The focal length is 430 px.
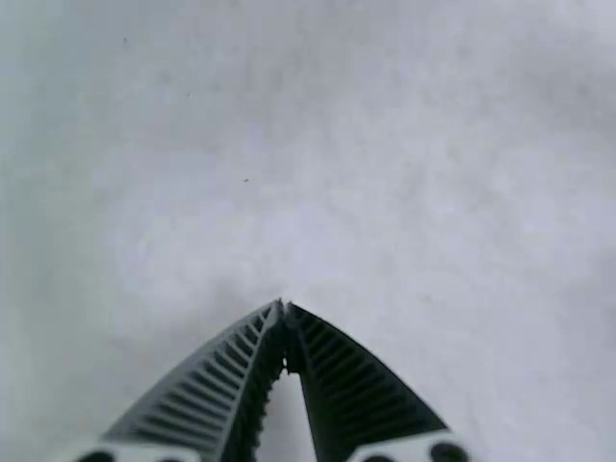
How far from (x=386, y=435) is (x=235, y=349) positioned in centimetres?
4.1

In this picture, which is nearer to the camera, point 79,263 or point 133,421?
point 133,421

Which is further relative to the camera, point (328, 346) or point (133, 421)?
point (328, 346)

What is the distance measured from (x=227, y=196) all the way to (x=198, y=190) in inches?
0.50

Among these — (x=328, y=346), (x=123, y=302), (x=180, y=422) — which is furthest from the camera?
(x=123, y=302)

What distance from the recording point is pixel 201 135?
180 millimetres

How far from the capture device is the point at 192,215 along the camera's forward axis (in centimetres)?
17.6

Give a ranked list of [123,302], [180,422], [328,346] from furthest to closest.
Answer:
[123,302]
[328,346]
[180,422]

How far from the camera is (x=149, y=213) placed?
179 millimetres

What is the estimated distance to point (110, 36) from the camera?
0.635 feet

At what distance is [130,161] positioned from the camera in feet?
0.602

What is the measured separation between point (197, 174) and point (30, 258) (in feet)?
0.265

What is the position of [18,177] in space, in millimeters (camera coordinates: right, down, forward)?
(-127, -24, 190)

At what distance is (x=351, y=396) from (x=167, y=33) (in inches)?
6.66

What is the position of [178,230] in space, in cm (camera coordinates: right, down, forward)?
(-5.3, -0.1, 17.6)

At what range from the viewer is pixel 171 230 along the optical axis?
17.6 cm

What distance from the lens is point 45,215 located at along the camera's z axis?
0.612 ft

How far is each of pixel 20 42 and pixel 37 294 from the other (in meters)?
0.117

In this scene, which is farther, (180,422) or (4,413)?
(4,413)

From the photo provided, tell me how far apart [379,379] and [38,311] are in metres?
0.153

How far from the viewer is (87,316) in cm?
17.7

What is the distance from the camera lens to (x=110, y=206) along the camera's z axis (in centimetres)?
18.2

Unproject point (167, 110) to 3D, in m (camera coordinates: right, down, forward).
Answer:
(-0.060, -0.052, 0.184)
